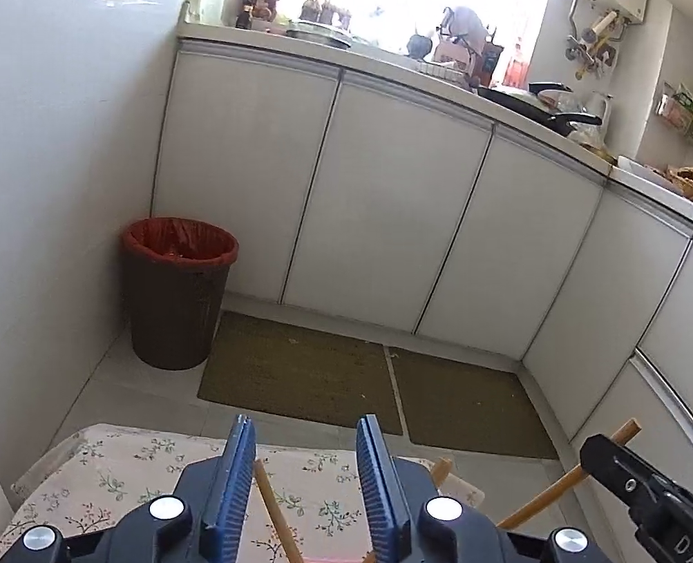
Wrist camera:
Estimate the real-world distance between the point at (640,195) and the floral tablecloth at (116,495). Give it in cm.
126.3

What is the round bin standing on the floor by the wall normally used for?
Holding trash

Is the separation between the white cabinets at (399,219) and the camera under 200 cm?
yep

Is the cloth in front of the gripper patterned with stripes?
No, the cloth has a floral pattern rather than stripes.

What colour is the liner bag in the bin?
Red

